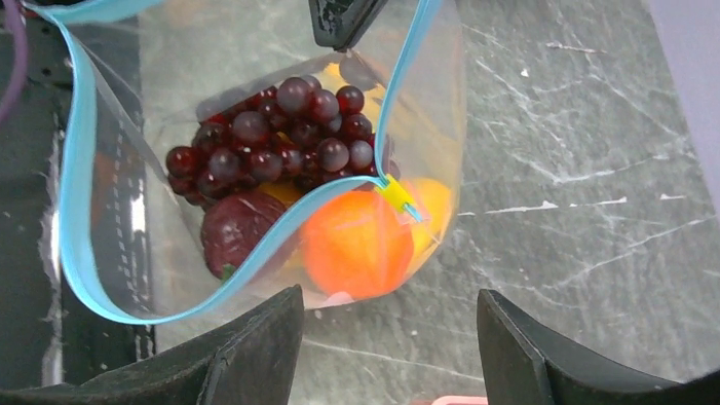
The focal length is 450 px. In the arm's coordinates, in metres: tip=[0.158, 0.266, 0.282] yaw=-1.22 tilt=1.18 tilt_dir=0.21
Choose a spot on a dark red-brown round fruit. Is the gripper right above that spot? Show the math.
Dark red-brown round fruit: at (240, 218)
Going straight down, the gripper lands at: (304, 348)
Offset right in the image ≈ -0.056 m
Offset up in the image ≈ 0.059 m
Image right, in the arm's axes = (cos(yaw), sin(yaw)) = (cos(-1.22), sin(-1.22)) = (0.344, -0.939)
Image up, in the arm's axes = (-sin(yaw), cos(yaw)) = (0.939, 0.344)
Move = offset right × image right + offset up × image up = -0.056 × (0.344, -0.939) + 0.059 × (0.939, 0.344) = (0.036, 0.073) m
Goal = tip + move = (0.158, 0.266) + (0.036, 0.073) = (0.194, 0.339) m
Length of the move = √(0.036² + 0.073²) = 0.081 m
Lined up (within 0.02 m)? 0.081 ≥ 0.02, so no
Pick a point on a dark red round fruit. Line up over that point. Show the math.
Dark red round fruit: at (183, 159)
Going straight down, the gripper lands at: (304, 348)
Offset right in the image ≈ -0.091 m
Offset up in the image ≈ 0.094 m
Image right, in the arm's axes = (cos(yaw), sin(yaw)) = (cos(-1.22), sin(-1.22)) = (0.344, -0.939)
Image up, in the arm's axes = (-sin(yaw), cos(yaw)) = (0.939, 0.344)
Move = offset right × image right + offset up × image up = -0.091 × (0.344, -0.939) + 0.094 × (0.939, 0.344) = (0.057, 0.118) m
Goal = tip + move = (0.158, 0.266) + (0.057, 0.118) = (0.215, 0.384) m
Length of the move = √(0.057² + 0.118²) = 0.131 m
Lined up before moving (within 0.02 m)? 0.131 ≥ 0.02, so no
